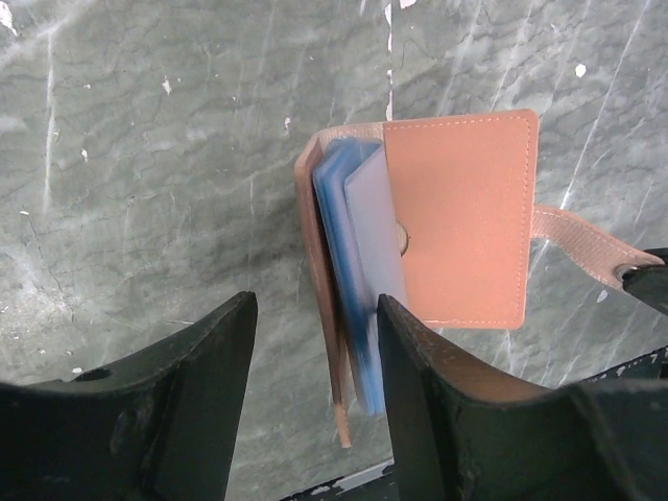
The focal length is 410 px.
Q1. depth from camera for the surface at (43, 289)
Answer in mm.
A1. 154

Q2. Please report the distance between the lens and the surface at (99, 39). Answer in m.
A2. 0.136

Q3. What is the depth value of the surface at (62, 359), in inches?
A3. 6.5

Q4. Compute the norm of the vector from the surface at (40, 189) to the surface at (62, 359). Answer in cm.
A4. 7.0

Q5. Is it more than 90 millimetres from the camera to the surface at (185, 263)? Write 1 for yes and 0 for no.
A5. 1

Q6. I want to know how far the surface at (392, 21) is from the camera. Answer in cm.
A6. 17.1

